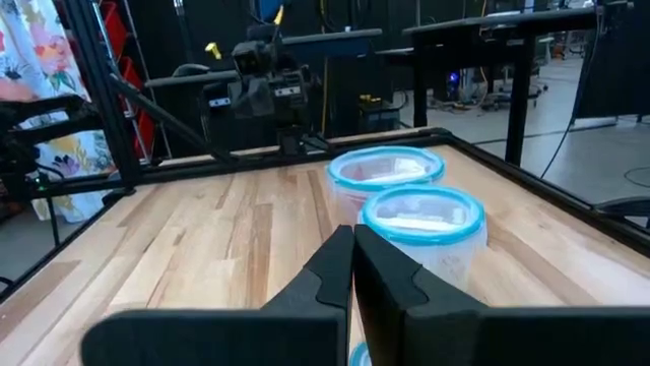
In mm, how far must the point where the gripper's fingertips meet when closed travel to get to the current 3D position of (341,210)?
408

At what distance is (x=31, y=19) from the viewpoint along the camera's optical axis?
216.1cm

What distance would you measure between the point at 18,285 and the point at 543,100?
17.198 feet

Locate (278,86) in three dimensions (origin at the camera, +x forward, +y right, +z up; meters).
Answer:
(0.551, -0.072, 0.164)

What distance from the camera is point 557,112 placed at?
12.165ft

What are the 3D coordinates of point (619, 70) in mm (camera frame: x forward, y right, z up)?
(1535, 1397, 537)

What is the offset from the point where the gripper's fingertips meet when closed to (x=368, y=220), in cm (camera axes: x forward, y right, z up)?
(17.6, 2.9, -1.2)

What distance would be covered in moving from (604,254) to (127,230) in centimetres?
65.1

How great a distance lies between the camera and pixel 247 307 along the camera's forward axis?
33.5 centimetres

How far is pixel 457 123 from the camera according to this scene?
3.747m

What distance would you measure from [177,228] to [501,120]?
154.88 inches

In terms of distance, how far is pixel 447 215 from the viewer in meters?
0.290

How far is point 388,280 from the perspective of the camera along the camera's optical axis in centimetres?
6.9

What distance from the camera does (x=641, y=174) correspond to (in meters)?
2.330

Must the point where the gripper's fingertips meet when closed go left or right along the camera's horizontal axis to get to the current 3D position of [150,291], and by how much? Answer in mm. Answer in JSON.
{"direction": "left", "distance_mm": 208}

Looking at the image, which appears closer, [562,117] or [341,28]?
[341,28]

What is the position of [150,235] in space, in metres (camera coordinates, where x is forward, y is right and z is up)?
(0.512, -0.266, -0.078)

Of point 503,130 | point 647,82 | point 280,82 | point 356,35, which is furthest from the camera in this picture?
point 503,130

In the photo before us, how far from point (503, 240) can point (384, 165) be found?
0.196m

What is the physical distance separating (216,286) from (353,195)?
7.53 inches

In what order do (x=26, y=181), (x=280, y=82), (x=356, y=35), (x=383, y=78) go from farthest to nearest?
(x=383, y=78)
(x=356, y=35)
(x=26, y=181)
(x=280, y=82)

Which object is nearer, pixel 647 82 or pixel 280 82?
pixel 280 82

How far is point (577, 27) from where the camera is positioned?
1250 mm

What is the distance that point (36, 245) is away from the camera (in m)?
2.209

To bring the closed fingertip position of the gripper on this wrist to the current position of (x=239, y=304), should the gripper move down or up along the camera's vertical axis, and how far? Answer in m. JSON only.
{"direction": "down", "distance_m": 0.105}

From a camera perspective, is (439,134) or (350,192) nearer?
(350,192)

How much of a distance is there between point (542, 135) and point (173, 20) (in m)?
3.564
